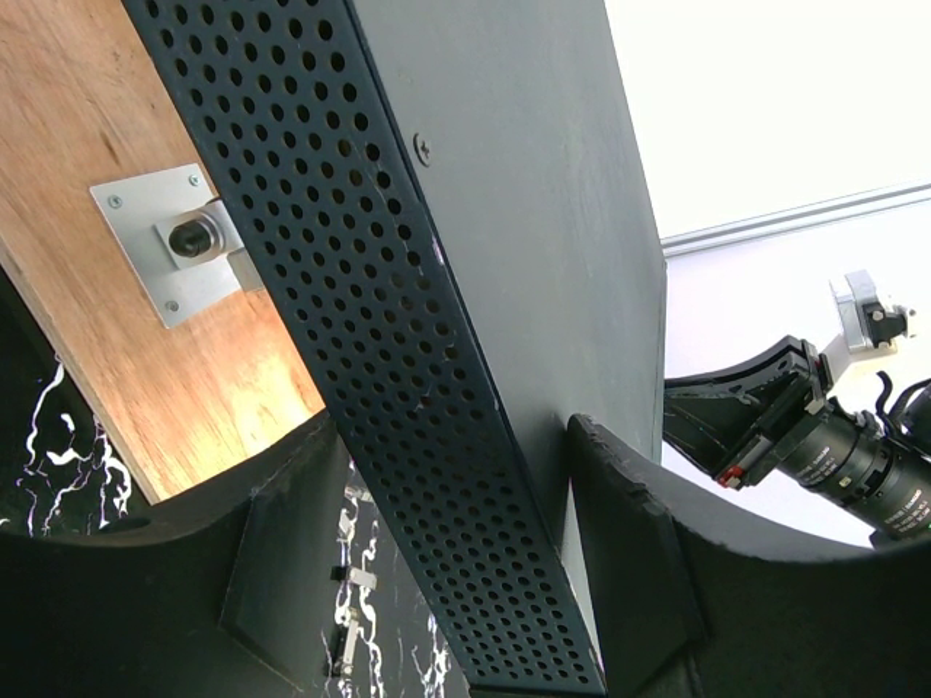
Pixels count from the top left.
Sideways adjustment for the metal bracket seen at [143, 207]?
22.4 centimeters left, roughly.
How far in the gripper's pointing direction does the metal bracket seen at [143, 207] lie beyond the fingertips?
Around 24.6 centimeters forward.
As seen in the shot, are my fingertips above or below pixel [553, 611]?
The fingertips appear above pixel [553, 611] in the shot.
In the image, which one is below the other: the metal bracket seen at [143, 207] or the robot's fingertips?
The robot's fingertips appear below the metal bracket seen at [143, 207] in the image.
